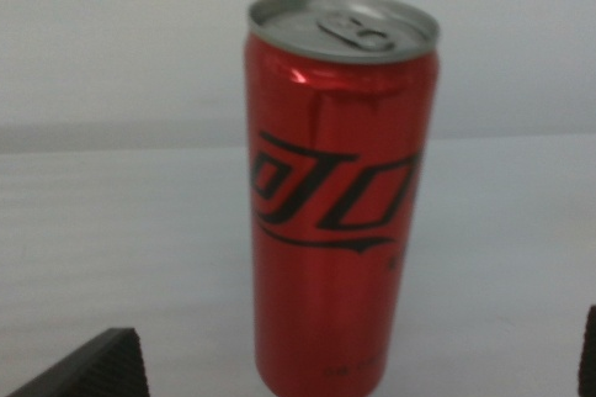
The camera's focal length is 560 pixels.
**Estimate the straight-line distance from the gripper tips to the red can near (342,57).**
7.4 centimetres

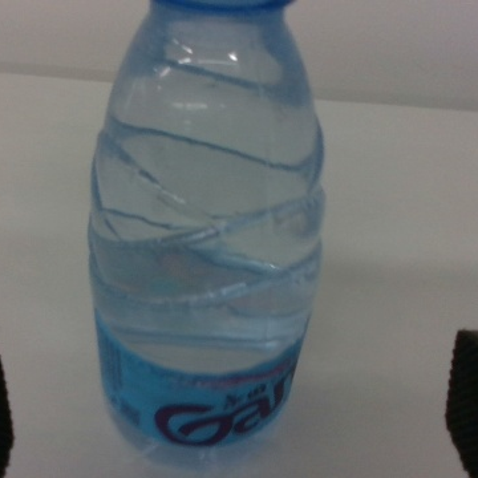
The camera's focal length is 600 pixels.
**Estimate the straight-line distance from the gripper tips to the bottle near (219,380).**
3.1 centimetres

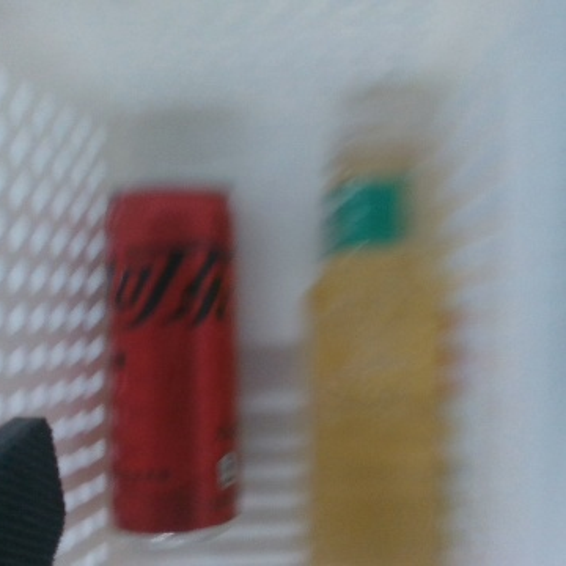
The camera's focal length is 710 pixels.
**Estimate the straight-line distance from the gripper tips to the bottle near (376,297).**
16.2 centimetres

